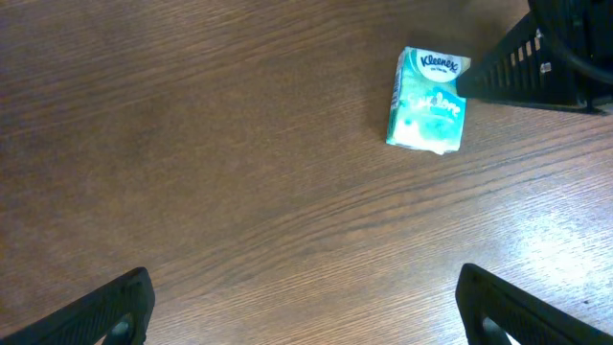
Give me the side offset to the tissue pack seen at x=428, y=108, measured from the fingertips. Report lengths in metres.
0.094 metres right.

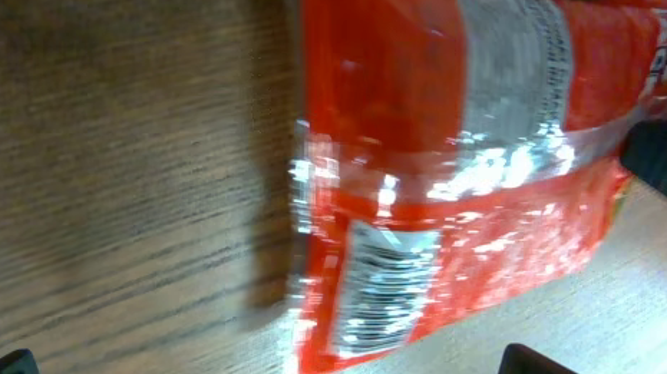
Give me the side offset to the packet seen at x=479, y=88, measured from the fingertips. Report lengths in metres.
0.050 metres right.

